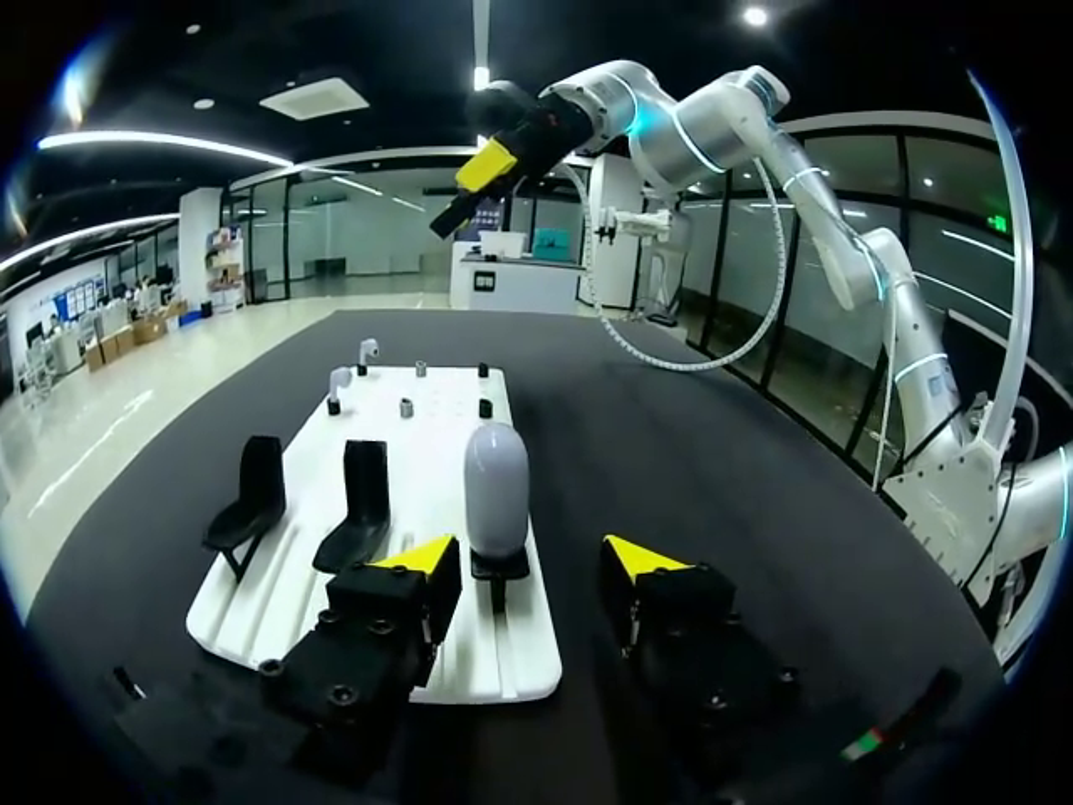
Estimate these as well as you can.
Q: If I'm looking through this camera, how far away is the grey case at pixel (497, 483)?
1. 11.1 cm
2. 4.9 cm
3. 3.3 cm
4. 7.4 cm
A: 1.
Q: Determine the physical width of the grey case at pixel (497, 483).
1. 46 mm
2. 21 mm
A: 2.
